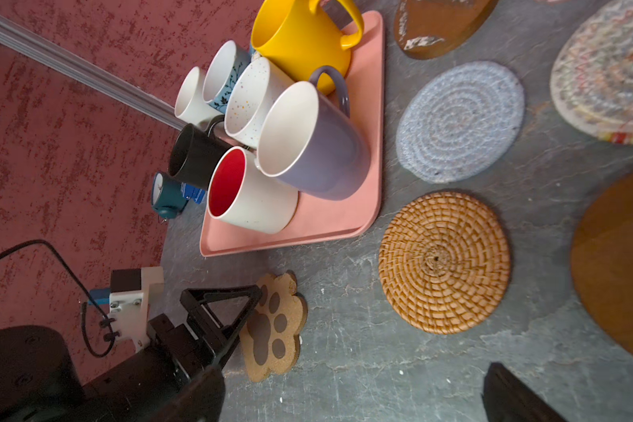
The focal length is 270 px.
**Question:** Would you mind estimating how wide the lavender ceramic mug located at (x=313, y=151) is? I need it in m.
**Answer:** The physical width of the lavender ceramic mug located at (x=313, y=151) comes out to 0.108 m.

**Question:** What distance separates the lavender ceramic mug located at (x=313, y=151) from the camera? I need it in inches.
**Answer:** The z-distance from the camera to the lavender ceramic mug located at (x=313, y=151) is 9.0 in.

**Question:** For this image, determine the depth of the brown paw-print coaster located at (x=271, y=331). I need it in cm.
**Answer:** From where the picture was taken, the brown paw-print coaster located at (x=271, y=331) is about 32.4 cm away.

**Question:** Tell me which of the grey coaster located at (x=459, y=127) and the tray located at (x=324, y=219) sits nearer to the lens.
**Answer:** In the depth comparison of the grey coaster located at (x=459, y=127) and the tray located at (x=324, y=219), the closer one is the grey coaster.

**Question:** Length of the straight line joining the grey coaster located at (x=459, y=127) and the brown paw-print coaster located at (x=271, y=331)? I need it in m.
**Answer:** A straight line from the grey coaster located at (x=459, y=127) to the brown paw-print coaster located at (x=271, y=331) would be 0.288 m long.

